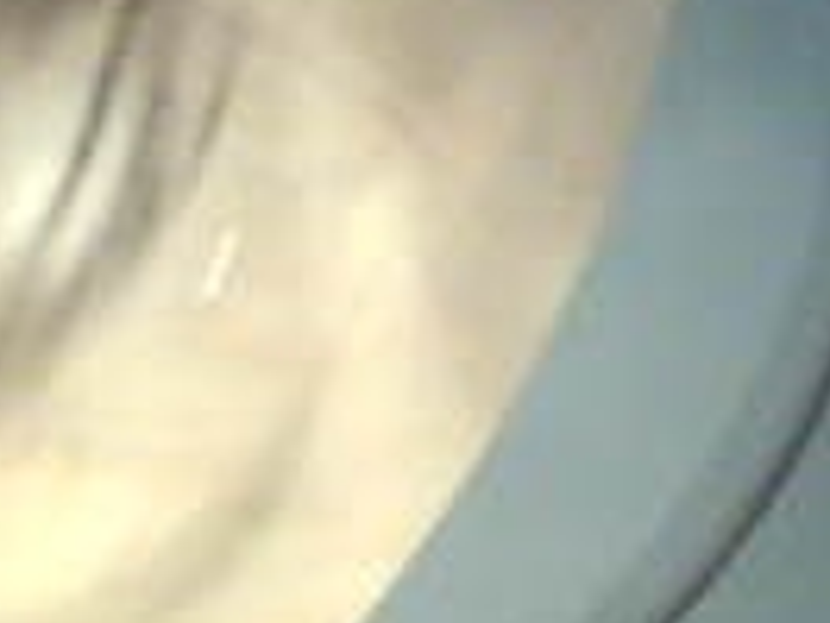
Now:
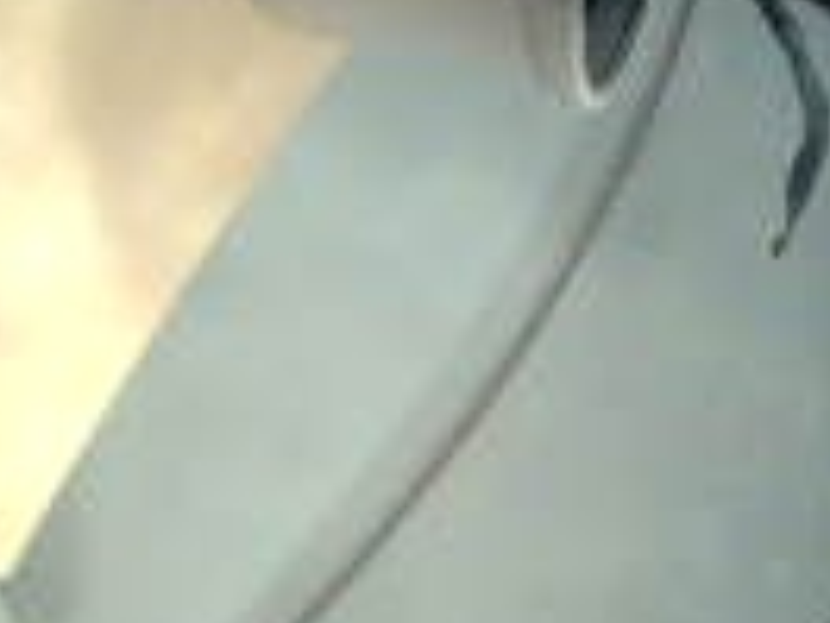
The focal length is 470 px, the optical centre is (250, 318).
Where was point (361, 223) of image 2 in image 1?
[634, 201]
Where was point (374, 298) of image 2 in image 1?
[669, 297]
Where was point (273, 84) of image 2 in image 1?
[625, 34]
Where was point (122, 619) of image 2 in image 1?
out of view
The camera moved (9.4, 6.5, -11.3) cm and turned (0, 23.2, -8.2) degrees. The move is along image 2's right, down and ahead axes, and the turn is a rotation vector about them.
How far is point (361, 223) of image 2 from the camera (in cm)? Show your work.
Match in image 1: (634, 201)
Lens distortion: too large to triangulate
Depth by eye ~ 77.1 cm
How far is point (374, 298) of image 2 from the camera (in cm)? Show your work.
Match in image 1: (669, 297)
Lens distortion: too large to triangulate
Depth by eye ~ 73.5 cm
